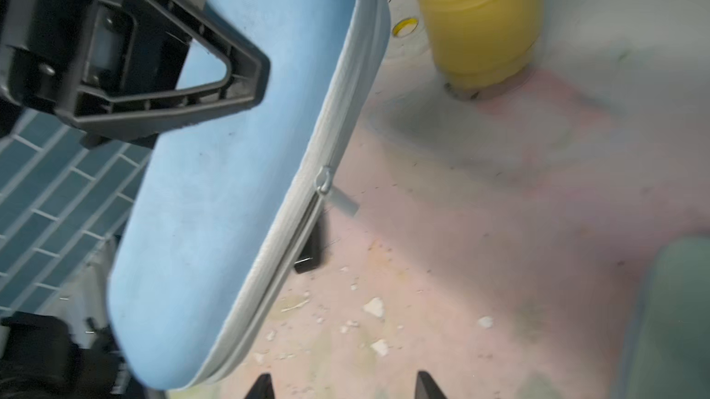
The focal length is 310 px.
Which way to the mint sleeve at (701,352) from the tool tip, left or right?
right
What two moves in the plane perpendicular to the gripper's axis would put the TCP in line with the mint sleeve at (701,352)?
right by 0.211 m, down by 0.062 m
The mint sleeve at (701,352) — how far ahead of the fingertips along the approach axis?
0.064 m
